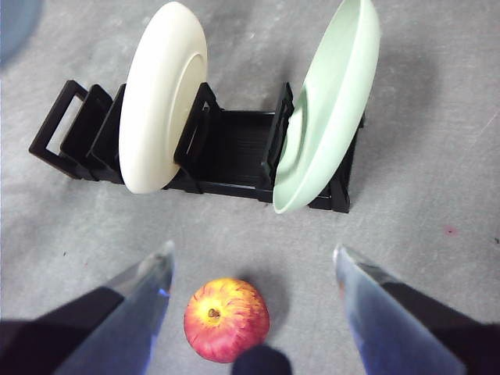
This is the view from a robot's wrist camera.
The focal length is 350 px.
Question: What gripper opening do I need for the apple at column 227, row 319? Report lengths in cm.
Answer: 7.2

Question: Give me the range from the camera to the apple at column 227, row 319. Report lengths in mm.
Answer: 294

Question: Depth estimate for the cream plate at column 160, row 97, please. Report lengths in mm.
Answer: 295

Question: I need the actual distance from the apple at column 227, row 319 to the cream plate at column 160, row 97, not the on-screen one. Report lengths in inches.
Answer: 7.6

